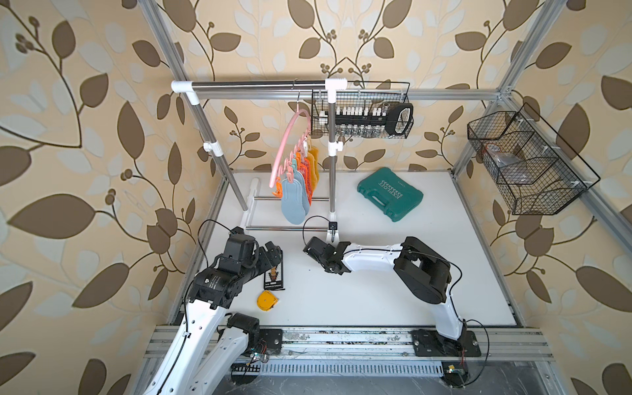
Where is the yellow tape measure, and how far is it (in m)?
(266, 301), 0.824 m
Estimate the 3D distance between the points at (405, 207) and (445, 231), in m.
0.189
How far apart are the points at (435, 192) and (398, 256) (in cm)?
71.3
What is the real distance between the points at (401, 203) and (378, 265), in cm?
52.9
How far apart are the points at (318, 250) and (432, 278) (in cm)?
32.7
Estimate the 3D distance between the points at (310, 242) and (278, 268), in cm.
24.2
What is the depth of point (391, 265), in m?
0.536
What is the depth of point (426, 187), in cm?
120.9
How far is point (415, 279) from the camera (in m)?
0.499
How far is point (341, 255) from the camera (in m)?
0.671
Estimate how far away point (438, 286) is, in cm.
50.8
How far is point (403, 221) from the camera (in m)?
1.041
